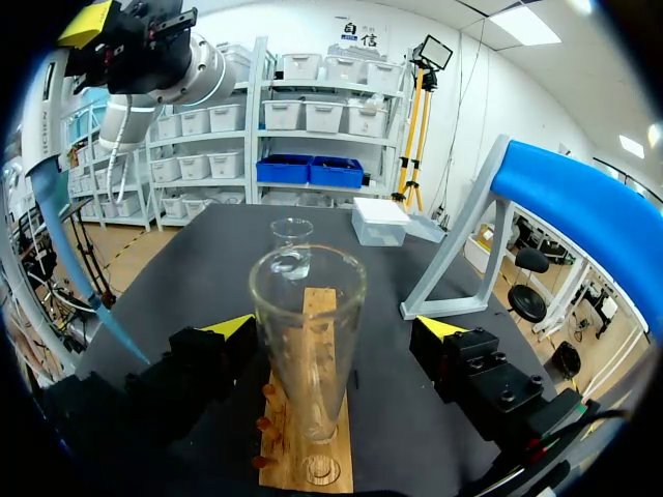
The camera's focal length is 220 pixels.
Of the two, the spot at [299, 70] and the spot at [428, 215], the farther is the spot at [428, 215].
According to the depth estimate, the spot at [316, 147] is 2.06 m from the camera.
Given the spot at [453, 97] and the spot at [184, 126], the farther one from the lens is the spot at [453, 97].
